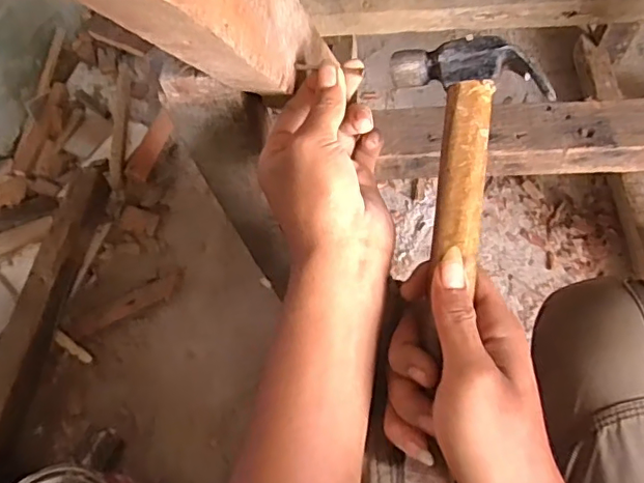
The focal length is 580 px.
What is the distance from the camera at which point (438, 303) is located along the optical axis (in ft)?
0.992

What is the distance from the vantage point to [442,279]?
11.91 inches

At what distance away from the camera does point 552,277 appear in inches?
33.04

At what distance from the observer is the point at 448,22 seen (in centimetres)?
61.2

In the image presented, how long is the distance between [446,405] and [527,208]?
662 millimetres

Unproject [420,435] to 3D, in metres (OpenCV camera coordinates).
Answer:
(0.051, 0.097, 0.305)

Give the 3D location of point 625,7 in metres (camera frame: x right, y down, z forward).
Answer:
(0.327, -0.250, 0.578)

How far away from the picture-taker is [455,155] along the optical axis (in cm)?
32.0

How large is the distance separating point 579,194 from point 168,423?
689 millimetres

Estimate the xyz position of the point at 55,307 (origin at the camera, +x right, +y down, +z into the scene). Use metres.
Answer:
(-0.369, 0.087, 0.845)

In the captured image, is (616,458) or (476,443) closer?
(476,443)

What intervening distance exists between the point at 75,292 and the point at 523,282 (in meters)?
0.659

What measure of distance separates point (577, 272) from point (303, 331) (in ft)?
2.139

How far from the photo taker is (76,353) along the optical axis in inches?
33.94

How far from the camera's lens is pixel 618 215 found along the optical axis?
864 millimetres

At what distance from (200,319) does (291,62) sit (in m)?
0.598

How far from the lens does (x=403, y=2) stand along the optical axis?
60.2 cm

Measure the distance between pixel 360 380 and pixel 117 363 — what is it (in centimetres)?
63.1

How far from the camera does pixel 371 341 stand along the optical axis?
1.047 ft
